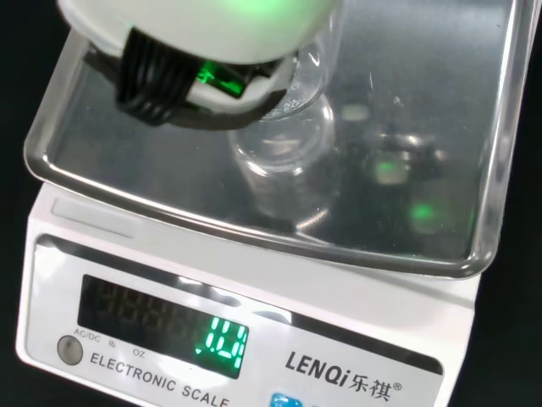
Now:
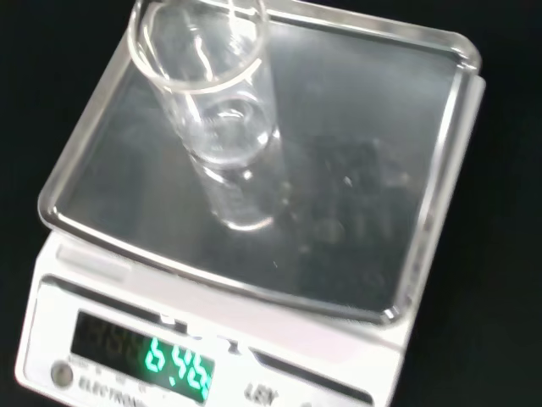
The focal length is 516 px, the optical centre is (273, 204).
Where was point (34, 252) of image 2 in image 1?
[25, 209]
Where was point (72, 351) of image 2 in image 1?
[80, 322]
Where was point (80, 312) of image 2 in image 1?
[86, 276]
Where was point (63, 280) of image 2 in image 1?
[61, 240]
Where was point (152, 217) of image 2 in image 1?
[162, 160]
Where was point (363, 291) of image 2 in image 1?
[430, 238]
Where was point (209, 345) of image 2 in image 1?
[240, 308]
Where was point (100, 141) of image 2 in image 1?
[92, 70]
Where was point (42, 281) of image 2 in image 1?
[37, 242]
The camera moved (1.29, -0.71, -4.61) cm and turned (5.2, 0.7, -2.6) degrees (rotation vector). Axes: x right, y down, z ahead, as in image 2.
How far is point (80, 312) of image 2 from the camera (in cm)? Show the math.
Same point in image 1: (86, 276)
Lens distortion: small
Corrected for the turn = (86, 276) rotated by (-5.2, -0.7, 2.6) degrees = (71, 316)
Shift in x = 71 - 80 = -9 px, too small to triangulate
Depth ≈ 26.8 cm
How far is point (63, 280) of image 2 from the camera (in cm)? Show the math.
Same point in image 1: (61, 240)
Lens distortion: small
Corrected for the turn = (61, 240) rotated by (-5.2, -0.7, 2.6) degrees = (49, 278)
Shift in x = 49 - 63 = -14 px
Pixels from centre = 49 - 273 = -224 px
Depth = (focal length * move right - pixels from centre * move ahead) / shift = (516 * 1.29 - (-224) * (-4.61)) / (-14) = (665.64 - 1032.64) / (-14) = -367 / (-14) = 26.2 cm
